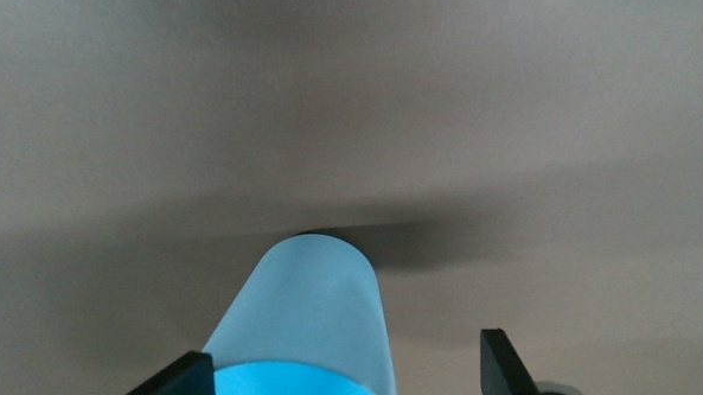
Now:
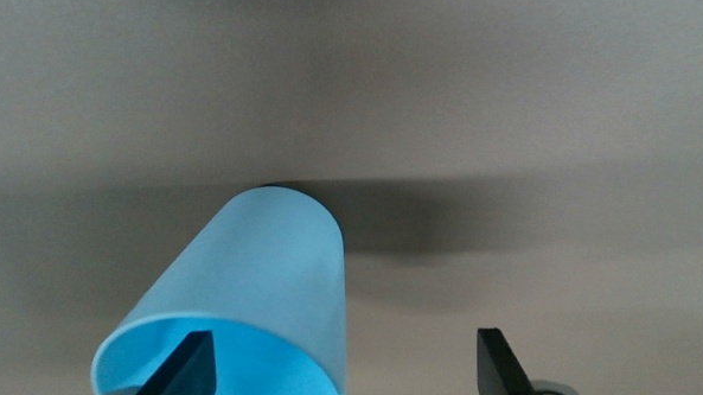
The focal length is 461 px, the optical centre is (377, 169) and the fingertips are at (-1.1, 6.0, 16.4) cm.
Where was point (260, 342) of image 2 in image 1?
[307, 377]
